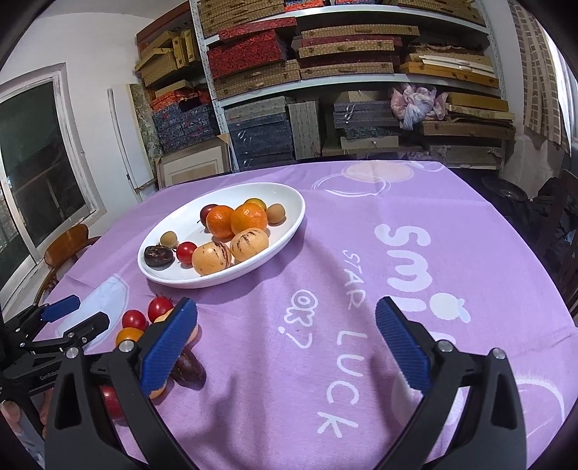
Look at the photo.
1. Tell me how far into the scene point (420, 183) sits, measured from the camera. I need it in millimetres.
363 millimetres
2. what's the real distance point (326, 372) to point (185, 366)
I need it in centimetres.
10.6 centimetres
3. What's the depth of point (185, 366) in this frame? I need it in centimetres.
13.4 centimetres
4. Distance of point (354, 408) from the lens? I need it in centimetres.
11.2 centimetres
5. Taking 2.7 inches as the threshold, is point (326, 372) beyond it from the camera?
yes
